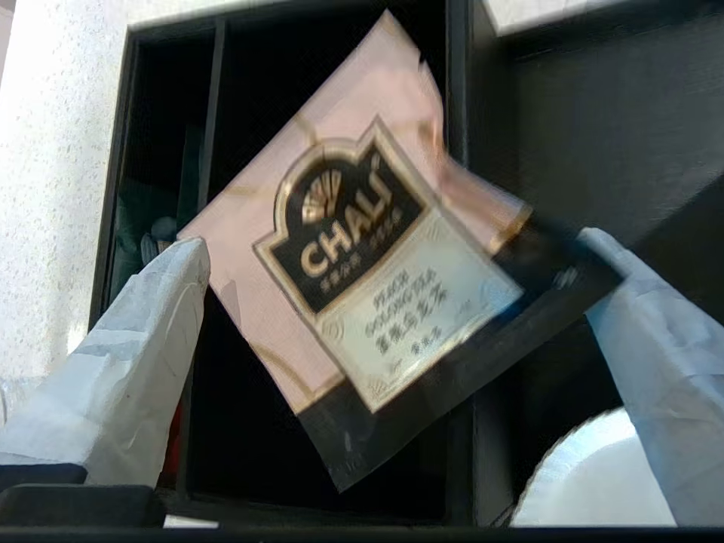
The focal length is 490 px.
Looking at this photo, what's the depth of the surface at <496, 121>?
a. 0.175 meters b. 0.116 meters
a
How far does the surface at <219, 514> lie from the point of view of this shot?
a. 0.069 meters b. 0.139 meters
b
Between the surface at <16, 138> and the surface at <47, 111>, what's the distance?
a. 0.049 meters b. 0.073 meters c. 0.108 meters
a
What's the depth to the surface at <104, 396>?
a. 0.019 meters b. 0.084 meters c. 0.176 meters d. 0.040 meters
b
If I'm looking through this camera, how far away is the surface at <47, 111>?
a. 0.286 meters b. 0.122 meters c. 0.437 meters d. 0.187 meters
c
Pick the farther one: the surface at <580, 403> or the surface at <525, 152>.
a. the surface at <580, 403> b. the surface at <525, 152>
b
